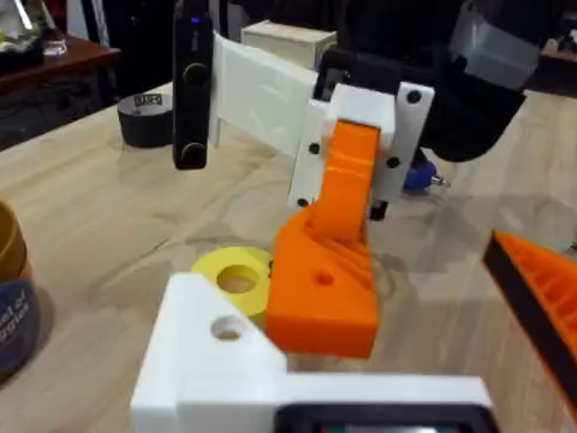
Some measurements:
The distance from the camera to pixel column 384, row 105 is 9 inches.
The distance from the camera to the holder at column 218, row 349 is 5 inches.
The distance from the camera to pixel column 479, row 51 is 11 inches.
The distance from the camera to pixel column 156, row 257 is 17 inches.
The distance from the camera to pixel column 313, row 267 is 6 inches.
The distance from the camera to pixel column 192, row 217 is 19 inches.
